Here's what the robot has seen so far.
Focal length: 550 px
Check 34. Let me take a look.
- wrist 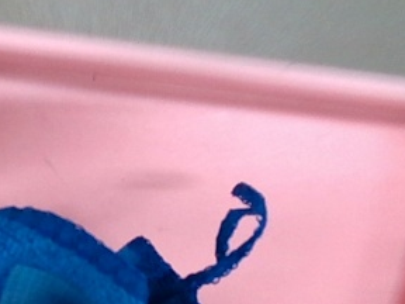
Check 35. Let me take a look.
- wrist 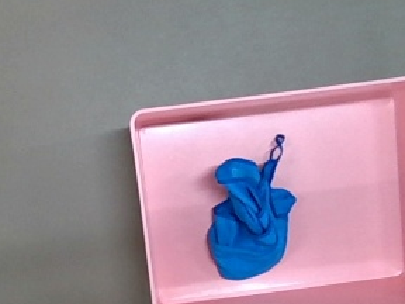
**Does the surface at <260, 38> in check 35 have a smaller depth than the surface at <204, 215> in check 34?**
no

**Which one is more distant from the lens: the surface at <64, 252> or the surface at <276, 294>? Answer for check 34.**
the surface at <276, 294>

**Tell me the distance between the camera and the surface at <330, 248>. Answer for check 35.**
0.676 meters

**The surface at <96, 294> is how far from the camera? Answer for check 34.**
0.106 meters

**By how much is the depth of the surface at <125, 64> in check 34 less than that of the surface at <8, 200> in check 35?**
0.375 meters

